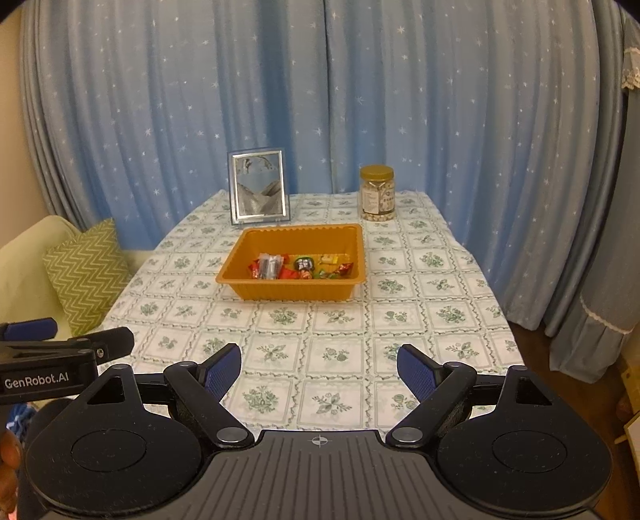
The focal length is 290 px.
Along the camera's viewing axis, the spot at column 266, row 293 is 55.6 centimetres out.
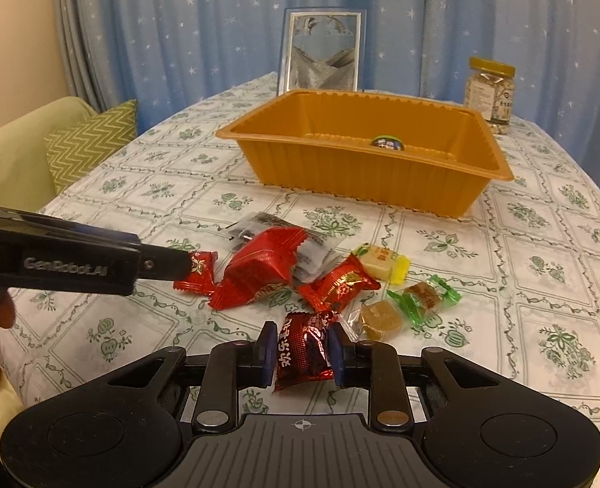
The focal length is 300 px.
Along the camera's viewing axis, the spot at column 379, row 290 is 19.8 centimetres out.
